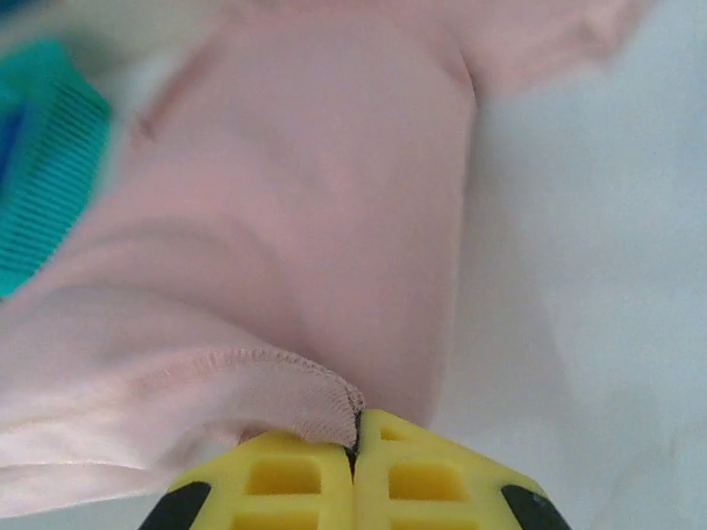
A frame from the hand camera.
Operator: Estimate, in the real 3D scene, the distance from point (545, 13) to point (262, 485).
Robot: roughly 40.0 cm
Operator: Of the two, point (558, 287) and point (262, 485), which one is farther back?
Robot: point (558, 287)
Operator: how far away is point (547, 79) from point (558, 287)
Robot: roughly 16.2 cm
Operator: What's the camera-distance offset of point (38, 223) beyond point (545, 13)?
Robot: roughly 20.2 cm
